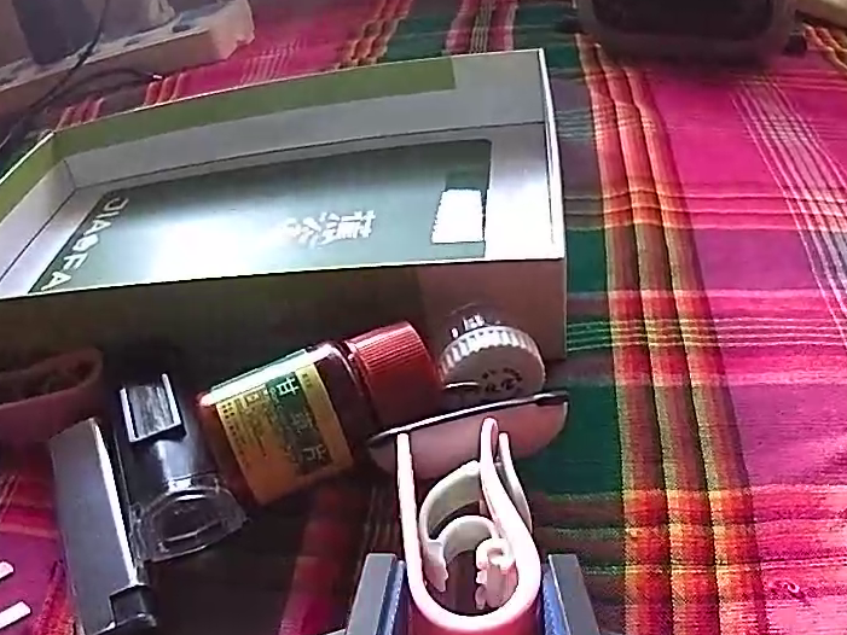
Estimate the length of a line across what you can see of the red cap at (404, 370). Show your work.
Physical span: about 1.8 cm
Edges: (362, 387), (432, 360)
Span in the image = sqrt((432 - 362)^2 + (387 - 360)^2) = 75 px
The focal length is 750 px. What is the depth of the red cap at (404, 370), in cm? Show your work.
Depth = focal length * physical span / span in the image = 750 * 1.8 / 75 = 18.0 cm
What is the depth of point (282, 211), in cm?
28.1
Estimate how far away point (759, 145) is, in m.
0.282
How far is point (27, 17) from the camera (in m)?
0.442
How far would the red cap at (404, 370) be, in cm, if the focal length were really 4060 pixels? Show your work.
Depth = focal length * physical span / span in the image = 4060 * 1.8 / 75 = 97.4 cm
